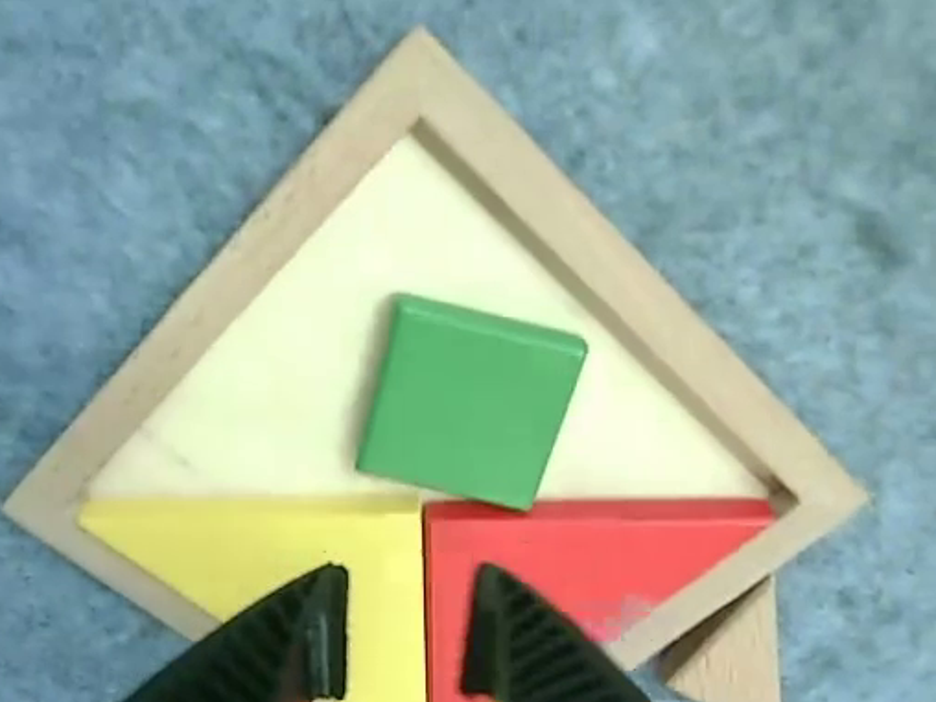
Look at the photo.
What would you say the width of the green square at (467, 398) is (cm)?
3.5 centimetres
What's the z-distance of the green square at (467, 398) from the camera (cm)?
14.9 centimetres
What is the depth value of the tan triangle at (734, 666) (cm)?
17.6 centimetres
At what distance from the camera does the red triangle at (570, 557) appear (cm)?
16.4 centimetres
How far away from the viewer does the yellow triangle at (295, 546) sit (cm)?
16.5 centimetres
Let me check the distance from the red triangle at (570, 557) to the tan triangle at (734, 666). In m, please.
0.046 metres
